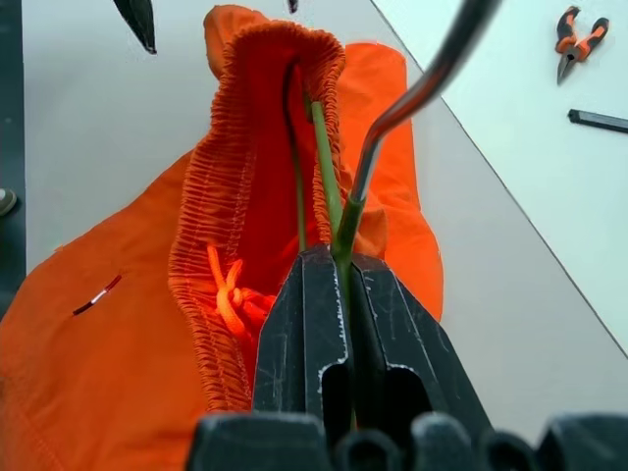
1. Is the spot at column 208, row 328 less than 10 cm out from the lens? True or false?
false
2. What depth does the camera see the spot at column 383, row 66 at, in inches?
approx. 14.7 in
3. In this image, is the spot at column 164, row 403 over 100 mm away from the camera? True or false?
true
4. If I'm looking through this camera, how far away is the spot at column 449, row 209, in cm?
approx. 32.6 cm
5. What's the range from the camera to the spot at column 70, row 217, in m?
approx. 0.287 m
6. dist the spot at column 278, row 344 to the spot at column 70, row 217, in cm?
approx. 28.5 cm
